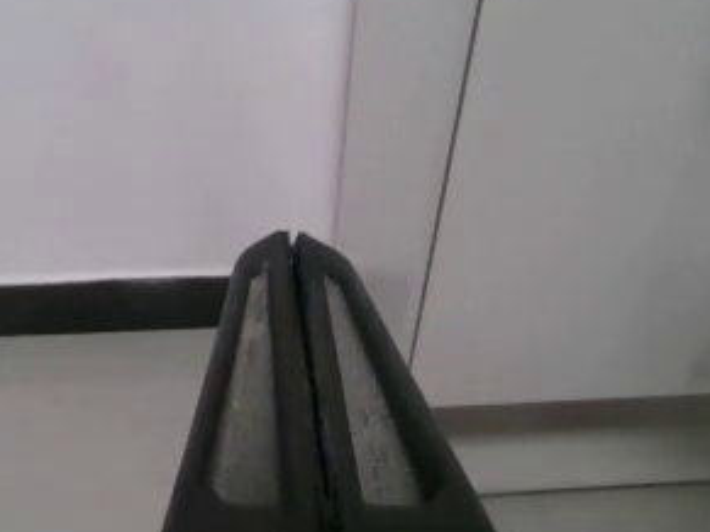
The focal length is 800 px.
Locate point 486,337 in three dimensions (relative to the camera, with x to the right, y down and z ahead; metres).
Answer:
(0.080, 0.046, 0.525)

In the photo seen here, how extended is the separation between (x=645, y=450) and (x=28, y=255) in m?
0.545

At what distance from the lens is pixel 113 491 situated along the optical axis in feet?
1.957

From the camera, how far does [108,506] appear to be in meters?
0.587

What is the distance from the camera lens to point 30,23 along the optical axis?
554 mm

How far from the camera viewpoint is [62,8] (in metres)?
0.553

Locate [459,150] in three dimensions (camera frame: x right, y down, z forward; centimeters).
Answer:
(5.2, -6.0, 43.2)

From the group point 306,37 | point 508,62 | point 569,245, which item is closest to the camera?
point 508,62

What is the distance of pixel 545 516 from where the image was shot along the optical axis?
2.125 feet

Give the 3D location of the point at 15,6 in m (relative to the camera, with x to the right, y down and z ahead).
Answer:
(-0.242, -0.187, 0.545)

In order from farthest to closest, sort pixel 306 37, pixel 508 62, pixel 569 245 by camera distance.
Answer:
pixel 306 37, pixel 569 245, pixel 508 62

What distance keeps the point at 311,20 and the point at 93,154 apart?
19.9 cm

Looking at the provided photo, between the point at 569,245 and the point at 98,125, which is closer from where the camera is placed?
the point at 569,245

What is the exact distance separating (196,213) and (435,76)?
1.044ft

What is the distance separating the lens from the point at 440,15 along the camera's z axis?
1.286ft

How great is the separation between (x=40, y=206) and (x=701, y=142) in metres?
0.477

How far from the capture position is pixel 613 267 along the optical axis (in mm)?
513

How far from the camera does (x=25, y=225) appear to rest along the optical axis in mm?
643

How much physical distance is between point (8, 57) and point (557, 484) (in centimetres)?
53.7

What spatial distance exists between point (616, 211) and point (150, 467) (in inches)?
15.30

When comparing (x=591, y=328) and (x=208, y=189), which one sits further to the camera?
(x=208, y=189)

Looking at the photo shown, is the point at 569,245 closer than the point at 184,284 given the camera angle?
Yes

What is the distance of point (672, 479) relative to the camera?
0.691 meters
